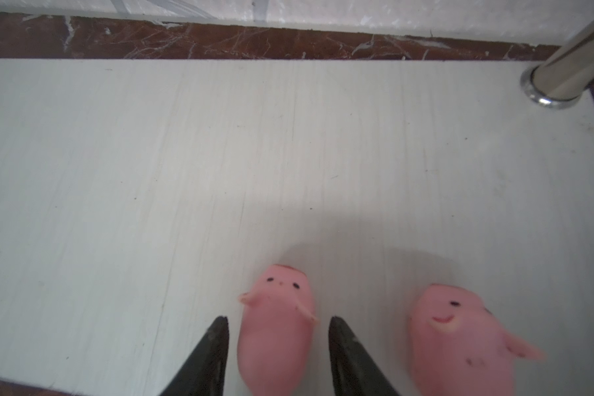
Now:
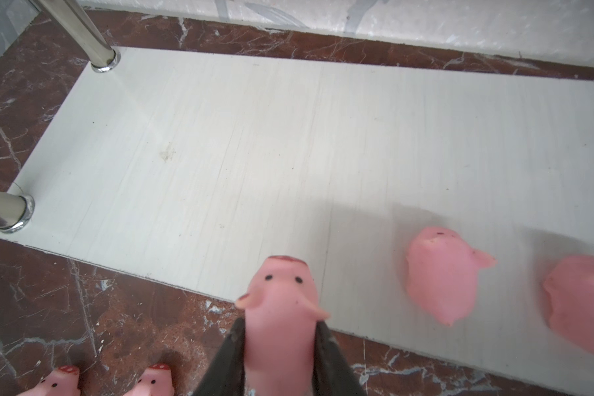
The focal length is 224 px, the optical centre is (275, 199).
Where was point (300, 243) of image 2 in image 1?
[134, 296]
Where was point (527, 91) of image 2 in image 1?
[408, 79]
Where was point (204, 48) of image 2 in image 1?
[92, 50]
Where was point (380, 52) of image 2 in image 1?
[286, 40]
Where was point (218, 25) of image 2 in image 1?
[109, 22]
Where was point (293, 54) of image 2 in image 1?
[191, 51]
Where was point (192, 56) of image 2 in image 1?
[35, 65]
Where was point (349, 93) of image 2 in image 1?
[212, 97]
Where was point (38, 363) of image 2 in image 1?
out of view
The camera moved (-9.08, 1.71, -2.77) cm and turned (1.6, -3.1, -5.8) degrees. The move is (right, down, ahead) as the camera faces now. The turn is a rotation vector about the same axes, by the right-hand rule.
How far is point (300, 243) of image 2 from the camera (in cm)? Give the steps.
Match in image 1: (134, 296)
Lens distortion: small, but non-square pixels can throw off triangulation
Depth ≈ 15.0 cm
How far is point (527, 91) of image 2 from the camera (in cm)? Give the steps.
Match in image 1: (408, 79)
Lens distortion: small, but non-square pixels can throw off triangulation
Depth ≈ 17.0 cm
